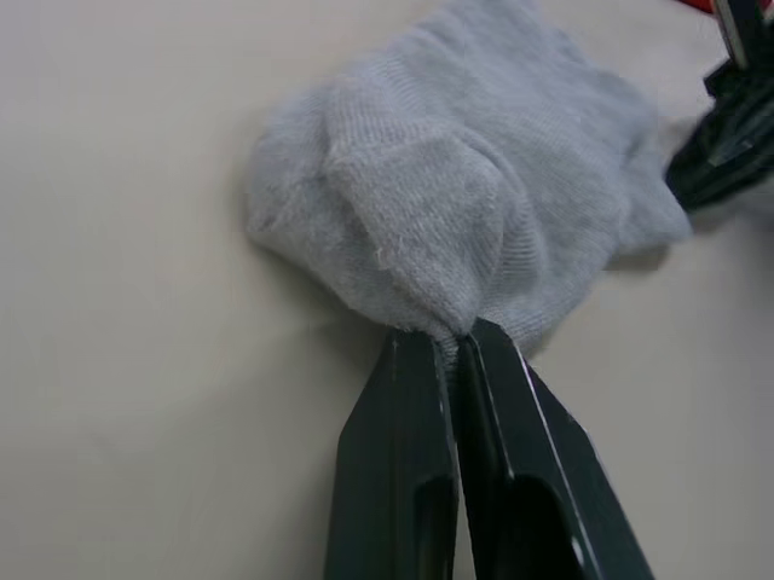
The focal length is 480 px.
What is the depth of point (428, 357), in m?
0.074
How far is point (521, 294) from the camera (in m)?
0.105
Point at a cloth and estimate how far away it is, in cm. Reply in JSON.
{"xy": [461, 180], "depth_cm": 8.8}
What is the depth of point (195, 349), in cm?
8.7
